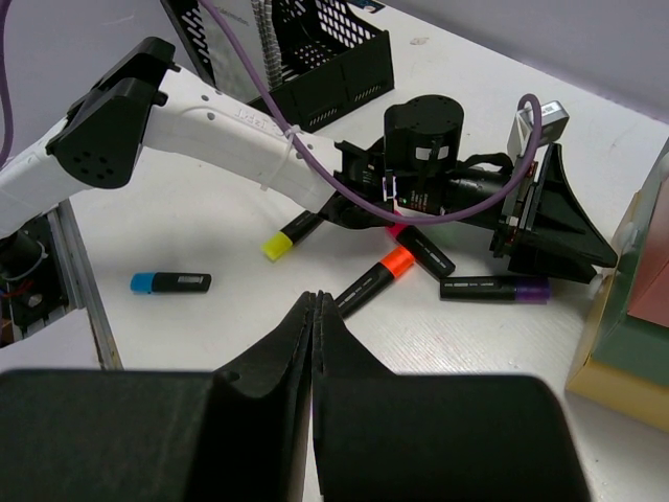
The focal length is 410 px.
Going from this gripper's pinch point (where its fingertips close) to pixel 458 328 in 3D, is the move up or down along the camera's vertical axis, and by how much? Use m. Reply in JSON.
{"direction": "down", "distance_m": 0.056}

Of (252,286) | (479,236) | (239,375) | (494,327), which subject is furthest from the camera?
(252,286)

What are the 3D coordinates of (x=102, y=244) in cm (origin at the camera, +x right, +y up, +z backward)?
(-34.1, 1.9, -59.7)

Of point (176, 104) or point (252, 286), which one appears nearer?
point (176, 104)

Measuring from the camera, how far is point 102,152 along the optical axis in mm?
349

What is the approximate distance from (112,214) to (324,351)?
2.120 ft

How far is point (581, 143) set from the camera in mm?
510

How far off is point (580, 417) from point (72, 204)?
754 millimetres

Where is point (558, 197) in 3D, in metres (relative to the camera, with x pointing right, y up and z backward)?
(0.203, 0.054, -0.368)

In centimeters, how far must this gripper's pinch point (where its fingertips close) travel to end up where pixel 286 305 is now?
32.6

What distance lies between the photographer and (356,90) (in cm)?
62.4

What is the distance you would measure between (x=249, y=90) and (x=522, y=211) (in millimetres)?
458

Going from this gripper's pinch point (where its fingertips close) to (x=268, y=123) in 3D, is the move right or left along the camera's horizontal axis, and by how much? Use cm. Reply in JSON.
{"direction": "left", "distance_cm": 5.6}

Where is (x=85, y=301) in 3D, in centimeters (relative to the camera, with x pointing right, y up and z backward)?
(-33.2, -5.9, -53.9)

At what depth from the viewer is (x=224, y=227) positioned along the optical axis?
0.562 m

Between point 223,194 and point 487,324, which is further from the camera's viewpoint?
point 223,194

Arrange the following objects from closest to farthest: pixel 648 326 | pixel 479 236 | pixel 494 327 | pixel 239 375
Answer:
pixel 239 375 → pixel 648 326 → pixel 494 327 → pixel 479 236

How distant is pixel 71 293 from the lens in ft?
1.811

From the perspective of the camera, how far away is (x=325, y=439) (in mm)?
31

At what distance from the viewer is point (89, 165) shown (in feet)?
1.176

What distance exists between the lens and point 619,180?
0.469 meters

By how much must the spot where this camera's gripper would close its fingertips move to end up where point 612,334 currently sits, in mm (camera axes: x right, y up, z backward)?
(181, -32, -106)

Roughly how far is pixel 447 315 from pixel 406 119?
0.650 ft

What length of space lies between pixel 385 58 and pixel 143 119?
407 mm

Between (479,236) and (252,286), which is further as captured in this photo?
(252,286)

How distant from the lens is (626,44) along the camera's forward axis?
0.505 meters

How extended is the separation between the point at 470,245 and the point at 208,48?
0.489 metres
